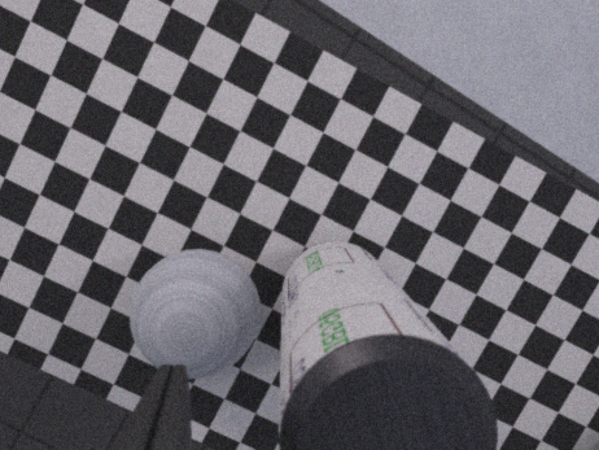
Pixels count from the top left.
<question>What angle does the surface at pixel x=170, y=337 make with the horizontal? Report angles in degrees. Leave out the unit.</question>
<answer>10</answer>
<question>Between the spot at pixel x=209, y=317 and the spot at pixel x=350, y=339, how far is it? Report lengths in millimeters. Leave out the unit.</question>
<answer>89</answer>
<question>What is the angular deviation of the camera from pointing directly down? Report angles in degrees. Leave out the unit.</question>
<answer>8</answer>
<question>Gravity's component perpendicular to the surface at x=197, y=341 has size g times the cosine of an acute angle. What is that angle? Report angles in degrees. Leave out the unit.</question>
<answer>11</answer>
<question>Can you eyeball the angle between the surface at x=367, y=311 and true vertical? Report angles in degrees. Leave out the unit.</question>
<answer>0</answer>
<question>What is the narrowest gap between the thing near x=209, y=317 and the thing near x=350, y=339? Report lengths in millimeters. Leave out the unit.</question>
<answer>10</answer>
